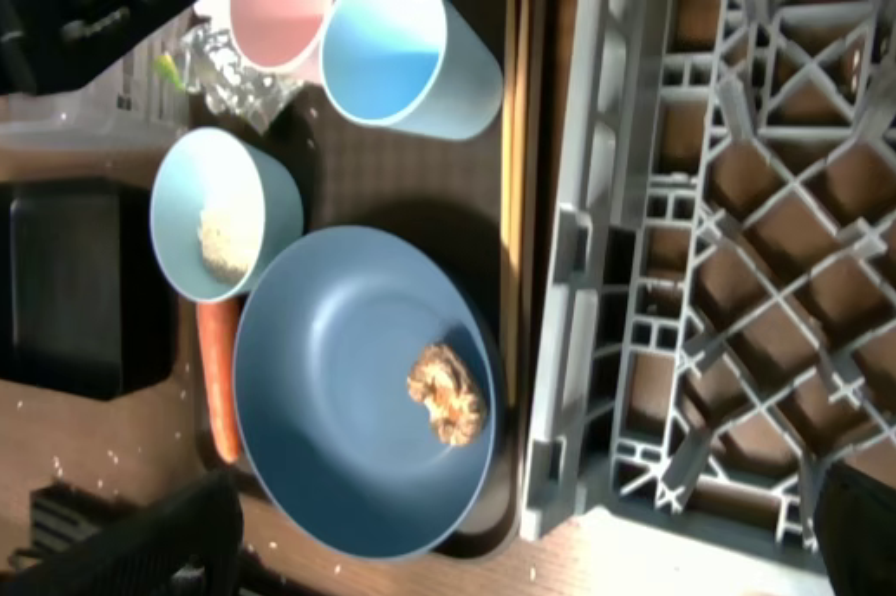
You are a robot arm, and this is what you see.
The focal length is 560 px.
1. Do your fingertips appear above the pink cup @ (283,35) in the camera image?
no
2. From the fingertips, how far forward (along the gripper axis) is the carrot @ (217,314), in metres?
0.303 metres
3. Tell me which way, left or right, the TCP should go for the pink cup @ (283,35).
left
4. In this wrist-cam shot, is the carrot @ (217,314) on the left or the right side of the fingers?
left
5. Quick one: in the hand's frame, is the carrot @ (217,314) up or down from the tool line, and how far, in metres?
0.105 metres down
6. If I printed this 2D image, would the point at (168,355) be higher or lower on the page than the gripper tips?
higher
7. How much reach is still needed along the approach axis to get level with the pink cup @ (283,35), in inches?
11.0 inches
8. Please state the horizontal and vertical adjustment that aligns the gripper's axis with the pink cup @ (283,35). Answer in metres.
0.142 metres left / 0.081 metres up
